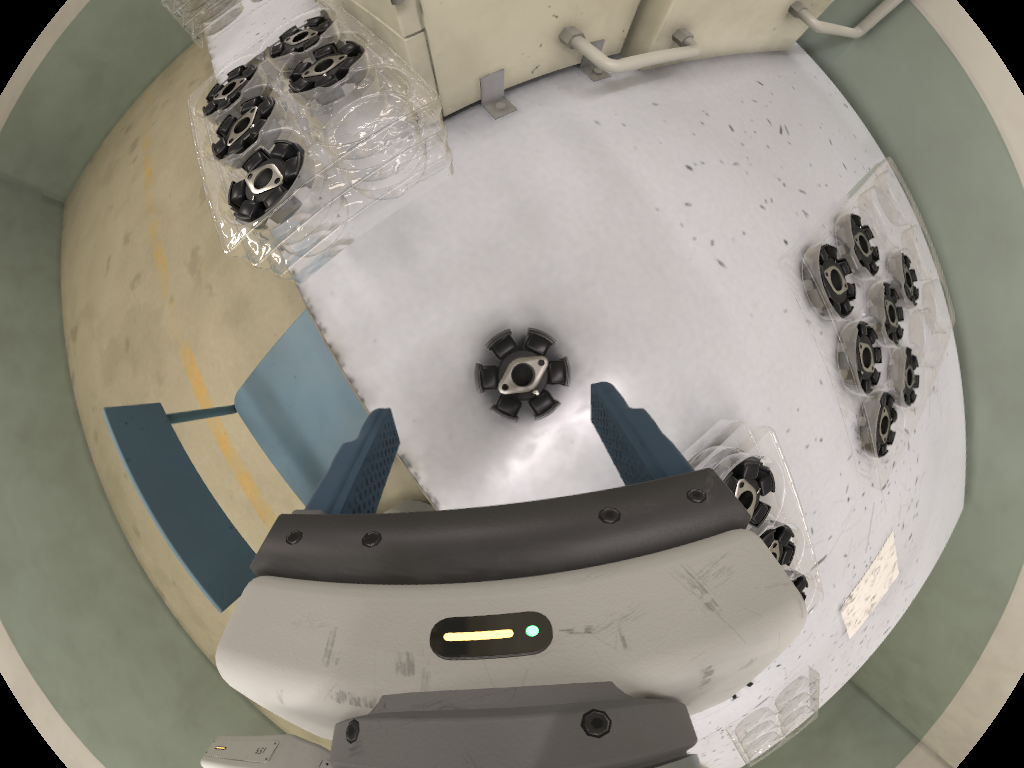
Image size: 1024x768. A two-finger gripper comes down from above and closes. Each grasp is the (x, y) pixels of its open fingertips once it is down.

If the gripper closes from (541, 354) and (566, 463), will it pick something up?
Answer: No

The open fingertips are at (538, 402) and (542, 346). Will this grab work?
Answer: No

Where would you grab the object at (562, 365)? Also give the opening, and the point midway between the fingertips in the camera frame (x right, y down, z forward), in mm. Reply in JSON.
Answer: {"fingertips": [[520, 316], [523, 432]], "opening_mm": 88, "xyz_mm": [8, -7, 267]}

